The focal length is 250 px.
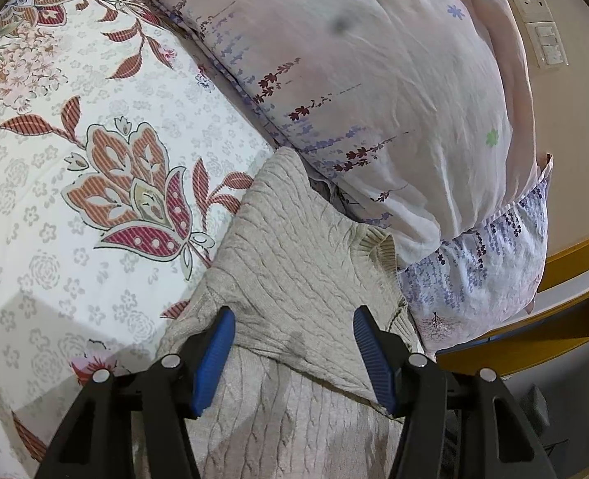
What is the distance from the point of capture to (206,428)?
88mm

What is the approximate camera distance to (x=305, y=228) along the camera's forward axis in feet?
0.69

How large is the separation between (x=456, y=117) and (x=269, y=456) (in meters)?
0.30

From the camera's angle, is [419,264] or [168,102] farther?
[419,264]

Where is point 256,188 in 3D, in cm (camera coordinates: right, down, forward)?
(-2.7, -3.7, 17.8)

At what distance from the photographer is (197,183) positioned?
143 millimetres

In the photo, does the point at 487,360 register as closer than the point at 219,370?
No

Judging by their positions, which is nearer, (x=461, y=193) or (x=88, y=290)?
(x=88, y=290)

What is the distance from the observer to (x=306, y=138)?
0.22 meters

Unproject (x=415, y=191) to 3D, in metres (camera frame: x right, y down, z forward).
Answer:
(0.132, -0.053, 0.252)

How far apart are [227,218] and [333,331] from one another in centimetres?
12.4

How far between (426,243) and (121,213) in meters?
0.34

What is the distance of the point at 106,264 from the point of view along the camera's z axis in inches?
3.34

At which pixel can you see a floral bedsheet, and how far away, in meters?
(89,154), 0.087 meters

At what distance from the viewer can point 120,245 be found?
93mm

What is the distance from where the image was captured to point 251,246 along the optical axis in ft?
0.50

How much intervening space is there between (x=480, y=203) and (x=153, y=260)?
1.208 feet

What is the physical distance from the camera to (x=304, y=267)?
0.19 meters
